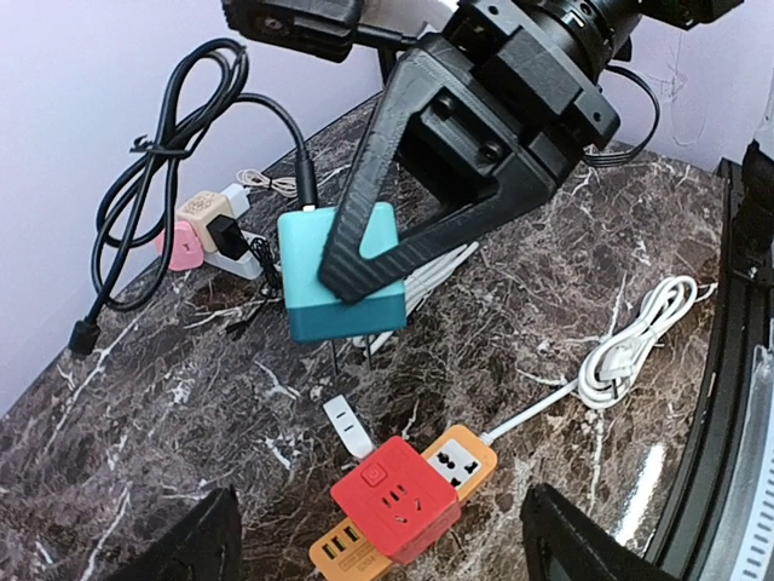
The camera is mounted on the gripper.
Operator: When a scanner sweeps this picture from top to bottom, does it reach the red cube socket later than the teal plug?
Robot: yes
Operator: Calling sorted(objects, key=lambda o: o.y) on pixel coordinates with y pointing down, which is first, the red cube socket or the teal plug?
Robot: the teal plug
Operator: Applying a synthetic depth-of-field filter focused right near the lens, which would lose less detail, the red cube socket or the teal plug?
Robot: the teal plug
